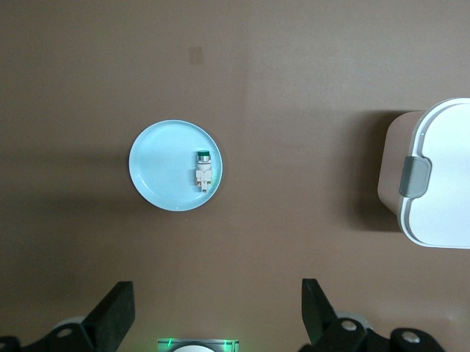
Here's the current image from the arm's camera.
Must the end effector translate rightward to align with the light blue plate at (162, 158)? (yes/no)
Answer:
no
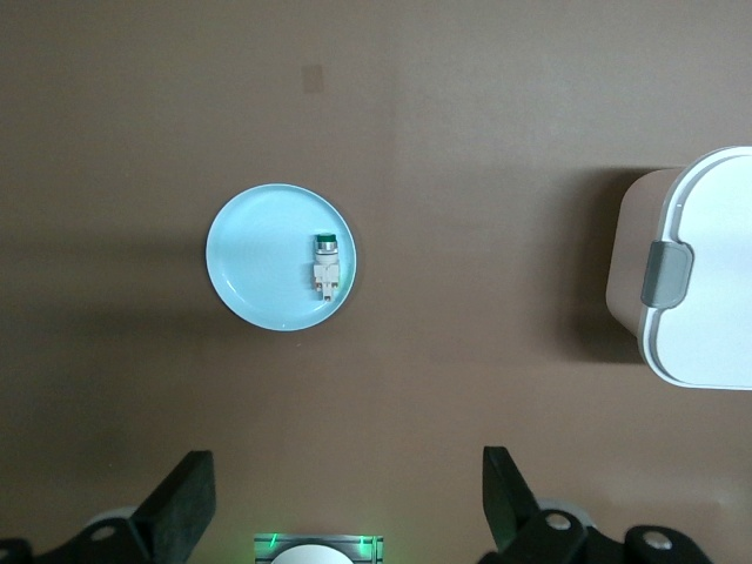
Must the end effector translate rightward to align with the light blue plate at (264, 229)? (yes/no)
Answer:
no
